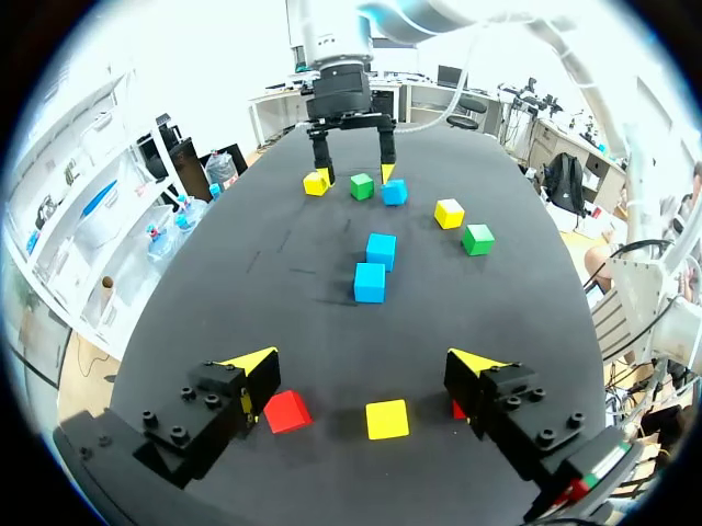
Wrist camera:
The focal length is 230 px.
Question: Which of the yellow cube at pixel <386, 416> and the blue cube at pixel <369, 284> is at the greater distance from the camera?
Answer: the blue cube

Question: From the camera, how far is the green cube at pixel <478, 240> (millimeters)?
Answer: 258 millimetres

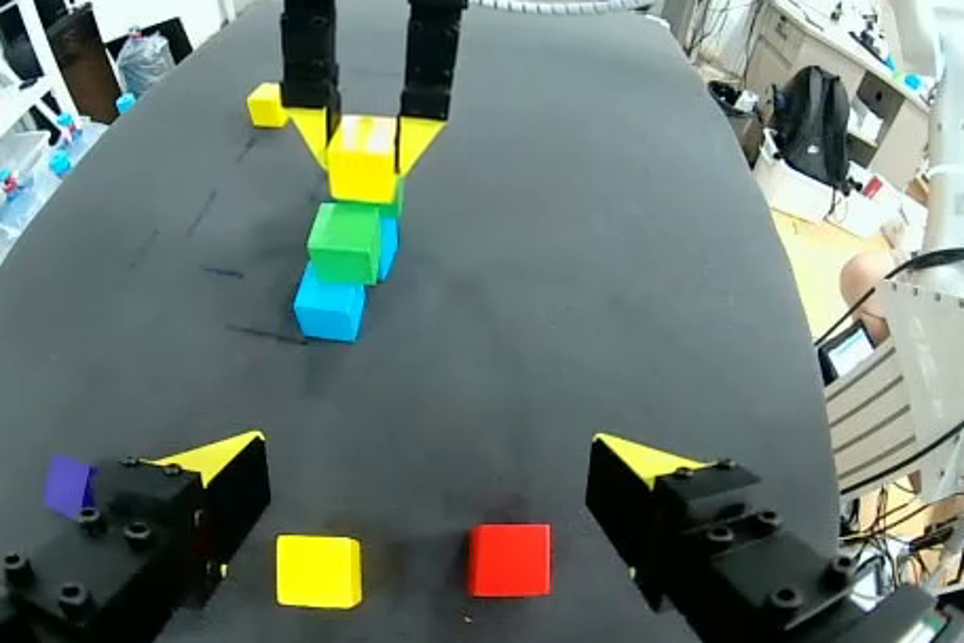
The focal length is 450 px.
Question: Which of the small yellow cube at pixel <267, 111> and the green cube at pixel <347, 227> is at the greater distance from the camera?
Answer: the small yellow cube

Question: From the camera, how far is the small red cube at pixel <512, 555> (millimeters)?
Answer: 147 millimetres

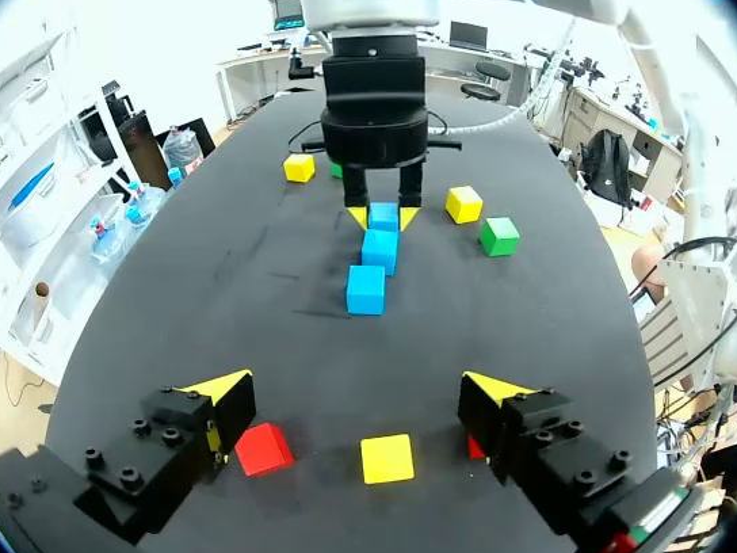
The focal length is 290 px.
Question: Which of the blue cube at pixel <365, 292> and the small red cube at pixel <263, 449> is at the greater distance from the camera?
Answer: the blue cube

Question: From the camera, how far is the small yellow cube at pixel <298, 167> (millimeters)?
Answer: 359 millimetres

